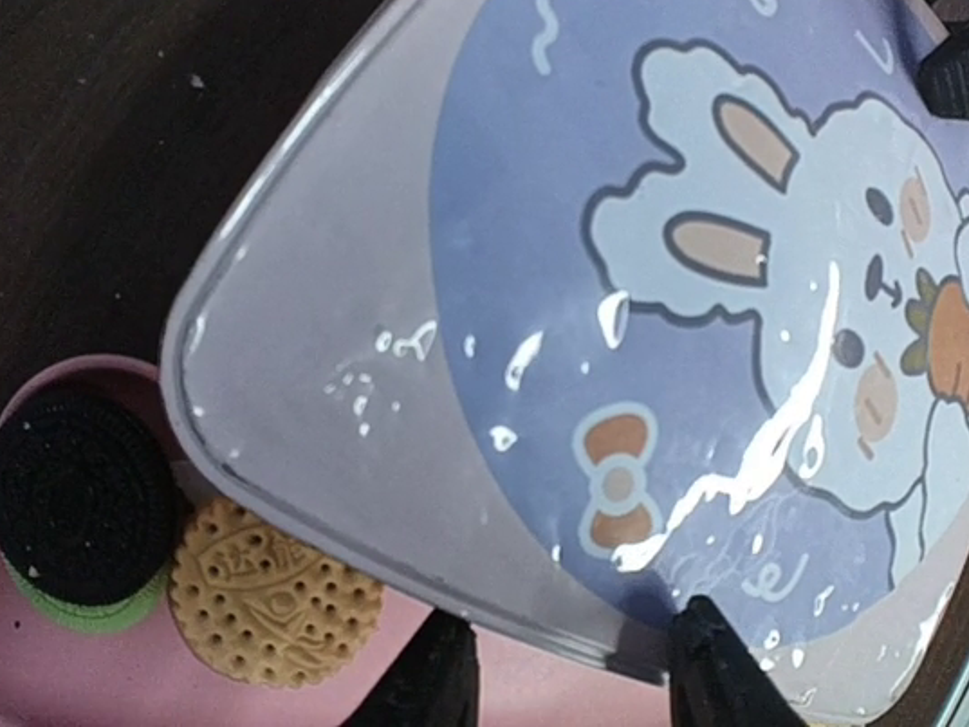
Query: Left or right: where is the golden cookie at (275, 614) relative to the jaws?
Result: Left
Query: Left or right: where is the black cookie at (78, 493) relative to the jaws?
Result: Left
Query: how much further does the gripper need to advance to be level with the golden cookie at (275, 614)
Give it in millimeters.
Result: 9 mm
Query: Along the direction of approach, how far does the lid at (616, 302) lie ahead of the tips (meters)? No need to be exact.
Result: 0.02 m
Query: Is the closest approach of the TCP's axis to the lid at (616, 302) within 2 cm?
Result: No
